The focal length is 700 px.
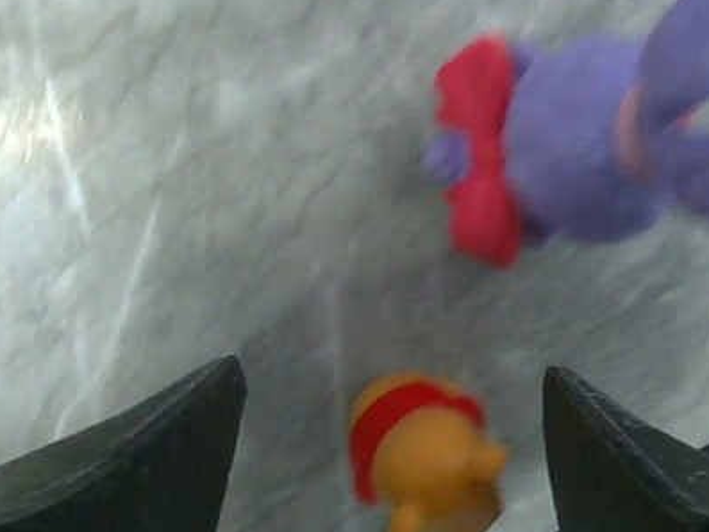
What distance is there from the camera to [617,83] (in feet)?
0.335

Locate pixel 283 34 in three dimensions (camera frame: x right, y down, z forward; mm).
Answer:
(-14, -48, 148)

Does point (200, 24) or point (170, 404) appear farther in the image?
point (200, 24)

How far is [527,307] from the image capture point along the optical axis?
165 mm

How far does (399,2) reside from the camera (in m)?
0.150

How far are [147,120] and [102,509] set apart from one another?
0.085 m

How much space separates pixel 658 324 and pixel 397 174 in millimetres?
77

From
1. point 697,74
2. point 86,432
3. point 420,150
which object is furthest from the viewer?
point 420,150

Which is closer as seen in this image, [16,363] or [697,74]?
[697,74]

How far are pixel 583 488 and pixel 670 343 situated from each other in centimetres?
8.1

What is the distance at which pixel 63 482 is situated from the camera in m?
0.085

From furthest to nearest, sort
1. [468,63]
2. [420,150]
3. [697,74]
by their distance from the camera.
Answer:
[420,150] → [468,63] → [697,74]

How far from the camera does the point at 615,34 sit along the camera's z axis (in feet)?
0.518

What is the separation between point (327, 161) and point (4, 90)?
64 mm

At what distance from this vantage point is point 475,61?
13.2 cm

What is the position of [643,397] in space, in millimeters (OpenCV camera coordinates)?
(75, 34, 174)

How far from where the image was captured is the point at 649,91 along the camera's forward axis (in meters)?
0.092

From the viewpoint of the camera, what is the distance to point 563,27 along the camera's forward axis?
0.156 m

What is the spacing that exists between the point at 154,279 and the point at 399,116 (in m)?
0.063

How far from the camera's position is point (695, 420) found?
0.580 ft

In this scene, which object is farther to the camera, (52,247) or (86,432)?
(52,247)

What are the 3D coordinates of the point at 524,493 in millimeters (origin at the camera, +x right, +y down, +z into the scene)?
(43, 58, 173)
